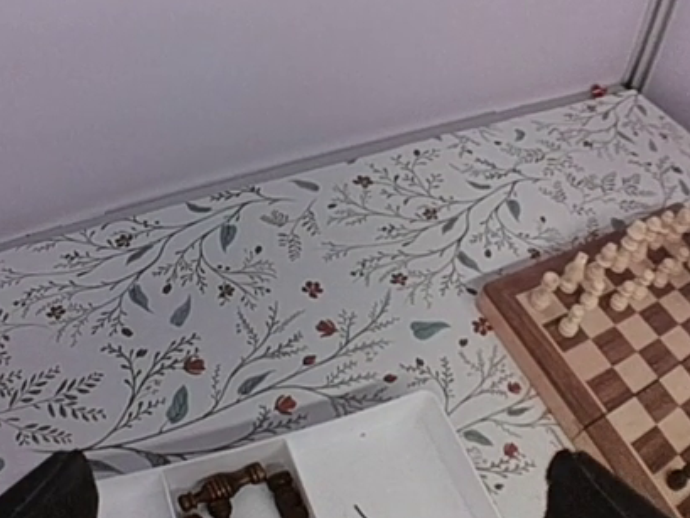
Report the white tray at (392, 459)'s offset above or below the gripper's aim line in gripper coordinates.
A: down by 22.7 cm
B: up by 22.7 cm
A
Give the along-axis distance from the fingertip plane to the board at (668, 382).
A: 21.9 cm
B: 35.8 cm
A
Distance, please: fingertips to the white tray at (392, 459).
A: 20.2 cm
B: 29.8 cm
B
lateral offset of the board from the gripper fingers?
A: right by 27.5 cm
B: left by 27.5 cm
A
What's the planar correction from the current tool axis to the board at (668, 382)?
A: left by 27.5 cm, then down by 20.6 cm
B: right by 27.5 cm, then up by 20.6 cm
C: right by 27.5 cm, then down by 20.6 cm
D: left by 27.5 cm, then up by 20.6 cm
C
